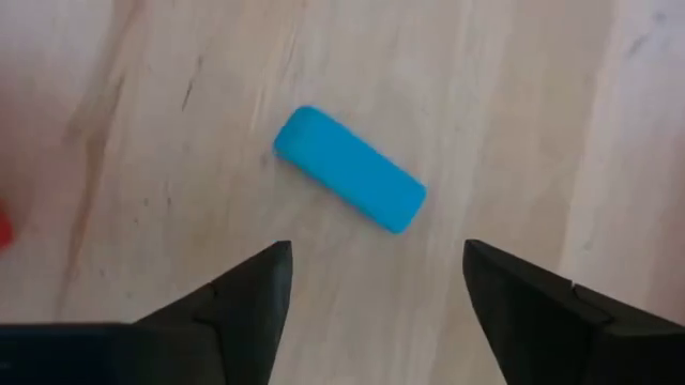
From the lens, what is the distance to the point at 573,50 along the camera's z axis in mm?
159

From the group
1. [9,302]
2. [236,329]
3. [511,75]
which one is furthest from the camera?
[511,75]

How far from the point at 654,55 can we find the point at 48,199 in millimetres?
269

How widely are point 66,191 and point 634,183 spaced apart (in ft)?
0.792

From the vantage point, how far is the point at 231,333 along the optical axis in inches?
2.49

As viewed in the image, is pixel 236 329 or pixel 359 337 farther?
pixel 359 337

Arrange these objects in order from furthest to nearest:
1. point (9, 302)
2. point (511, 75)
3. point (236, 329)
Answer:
1. point (511, 75)
2. point (9, 302)
3. point (236, 329)

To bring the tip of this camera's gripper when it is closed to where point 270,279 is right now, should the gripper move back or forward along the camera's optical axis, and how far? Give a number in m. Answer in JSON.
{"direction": "back", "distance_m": 0.026}

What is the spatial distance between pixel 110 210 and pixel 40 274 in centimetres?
3.3

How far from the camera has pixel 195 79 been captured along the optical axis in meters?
0.134

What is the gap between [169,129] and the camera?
132 mm

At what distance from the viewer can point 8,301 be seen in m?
0.123

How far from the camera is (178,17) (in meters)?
0.134

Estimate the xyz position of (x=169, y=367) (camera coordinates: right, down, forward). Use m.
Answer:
(-0.023, 0.023, 0.045)

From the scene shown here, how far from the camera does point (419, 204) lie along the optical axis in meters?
0.136

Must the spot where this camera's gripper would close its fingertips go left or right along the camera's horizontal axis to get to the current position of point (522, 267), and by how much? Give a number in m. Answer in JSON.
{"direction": "right", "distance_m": 0.033}

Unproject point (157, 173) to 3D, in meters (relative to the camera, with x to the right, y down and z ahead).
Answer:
(-0.071, -0.008, 0.131)

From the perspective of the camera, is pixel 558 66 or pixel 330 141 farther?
pixel 558 66

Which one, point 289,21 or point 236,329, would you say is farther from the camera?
point 289,21

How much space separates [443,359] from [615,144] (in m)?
0.127

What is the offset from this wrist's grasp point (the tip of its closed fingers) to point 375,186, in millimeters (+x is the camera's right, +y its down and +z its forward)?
(1, -22, 23)

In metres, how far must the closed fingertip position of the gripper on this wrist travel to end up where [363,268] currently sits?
0.035

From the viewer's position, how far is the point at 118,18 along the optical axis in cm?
13.0

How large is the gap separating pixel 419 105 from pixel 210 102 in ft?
0.278

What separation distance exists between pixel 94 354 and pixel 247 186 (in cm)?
10.3

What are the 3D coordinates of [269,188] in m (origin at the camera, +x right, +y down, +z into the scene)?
(-0.030, -0.002, 0.137)

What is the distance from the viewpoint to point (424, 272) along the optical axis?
5.74 inches
